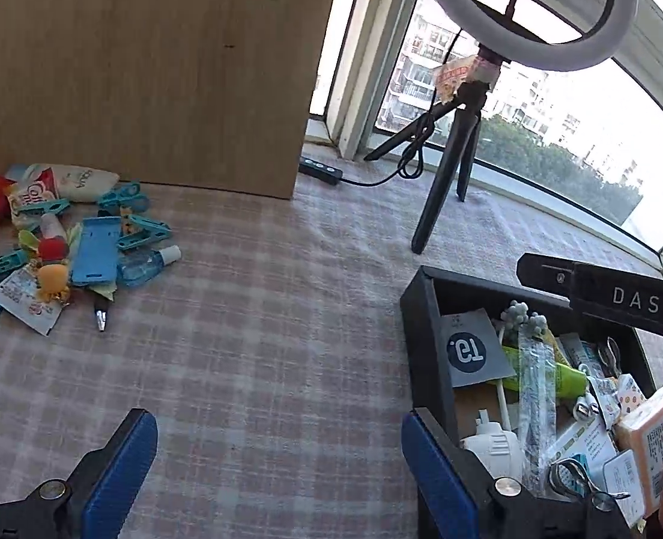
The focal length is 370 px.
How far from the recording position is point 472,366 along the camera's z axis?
285mm

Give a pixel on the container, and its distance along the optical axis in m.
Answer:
[420, 307], 0.299 m

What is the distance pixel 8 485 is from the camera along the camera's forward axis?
0.14 metres

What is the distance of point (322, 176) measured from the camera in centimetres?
44.0

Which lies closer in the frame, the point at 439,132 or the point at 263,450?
the point at 263,450

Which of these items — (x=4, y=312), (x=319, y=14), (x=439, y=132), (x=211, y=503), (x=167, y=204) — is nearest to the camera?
(x=211, y=503)

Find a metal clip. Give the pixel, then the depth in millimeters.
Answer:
(570,472), 209 millimeters

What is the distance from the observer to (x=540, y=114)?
1.575ft

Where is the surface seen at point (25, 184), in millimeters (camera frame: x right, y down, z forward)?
(-321, -105, 288)

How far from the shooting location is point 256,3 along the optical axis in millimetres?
278

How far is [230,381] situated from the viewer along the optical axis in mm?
250

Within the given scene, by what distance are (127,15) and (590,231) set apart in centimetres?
80.8

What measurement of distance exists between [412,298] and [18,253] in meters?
0.35

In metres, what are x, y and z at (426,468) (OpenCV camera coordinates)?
(0.028, 0.054, 0.089)

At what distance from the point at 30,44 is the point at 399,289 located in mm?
491

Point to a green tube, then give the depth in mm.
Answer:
[564,382], 282 mm

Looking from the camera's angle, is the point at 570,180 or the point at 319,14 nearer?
the point at 319,14

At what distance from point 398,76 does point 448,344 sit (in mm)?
360

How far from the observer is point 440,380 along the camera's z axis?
0.24 m

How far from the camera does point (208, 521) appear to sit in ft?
0.59
